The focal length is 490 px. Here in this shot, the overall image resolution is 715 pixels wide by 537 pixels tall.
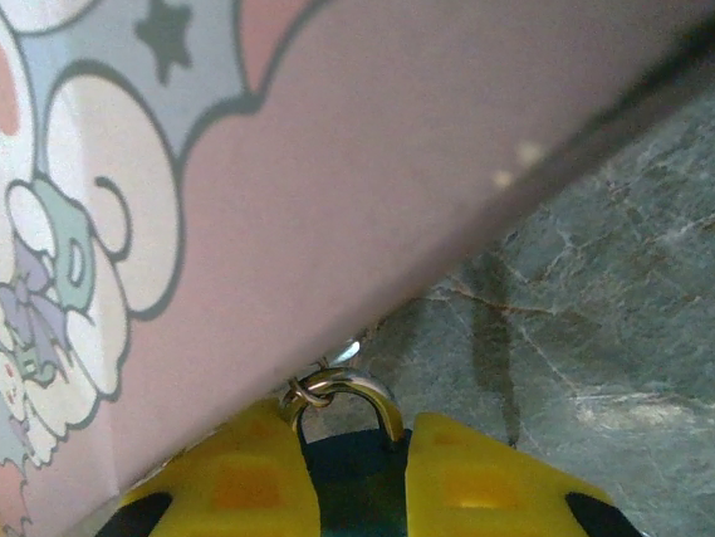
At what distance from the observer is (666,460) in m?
0.096

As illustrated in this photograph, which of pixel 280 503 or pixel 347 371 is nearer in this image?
pixel 280 503

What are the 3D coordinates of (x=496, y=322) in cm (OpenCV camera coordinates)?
(3.1, 1.2, 10.9)

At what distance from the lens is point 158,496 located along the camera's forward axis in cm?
6.5

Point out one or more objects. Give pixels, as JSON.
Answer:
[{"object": "tin", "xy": [210, 206]}]

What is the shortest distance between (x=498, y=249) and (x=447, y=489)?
0.166 ft

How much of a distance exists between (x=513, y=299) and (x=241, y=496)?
0.065m

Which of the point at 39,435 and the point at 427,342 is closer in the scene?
the point at 39,435

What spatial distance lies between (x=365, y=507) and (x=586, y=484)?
0.113ft

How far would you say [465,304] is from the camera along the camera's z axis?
0.112 metres

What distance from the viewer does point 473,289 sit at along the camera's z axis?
11.0cm

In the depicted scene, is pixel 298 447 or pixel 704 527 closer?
pixel 298 447

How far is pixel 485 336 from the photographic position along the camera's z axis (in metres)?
0.112

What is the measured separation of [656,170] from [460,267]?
4.3 centimetres

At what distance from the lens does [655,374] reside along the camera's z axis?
0.302ft

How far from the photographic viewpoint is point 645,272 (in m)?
0.087

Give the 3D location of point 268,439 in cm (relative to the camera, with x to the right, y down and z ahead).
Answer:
(-1.4, 2.6, 7.7)

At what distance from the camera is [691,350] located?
0.087 m
